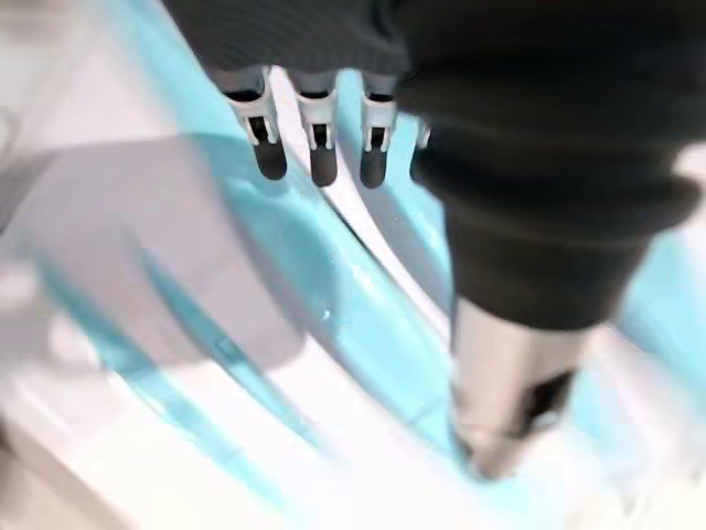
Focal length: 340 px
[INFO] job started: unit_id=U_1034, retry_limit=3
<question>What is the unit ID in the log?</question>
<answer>The unit ID is U_1034.</answer>
<question>How far away does the spot at pixel (270, 267) sit from the point where this was shot? [metres]</question>
<answer>0.207 m</answer>
<question>Is the camera more than 0.11 m away from the spot seen at (364, 366)?</question>
<answer>yes</answer>
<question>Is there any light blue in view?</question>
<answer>Yes, there are light blue stripes across a white surface.</answer>
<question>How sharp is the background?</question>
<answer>Blurry and brightly lit.</answer>
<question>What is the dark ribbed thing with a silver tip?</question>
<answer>It looks like part of the robot's gripper, black with a metallic end.</answer>
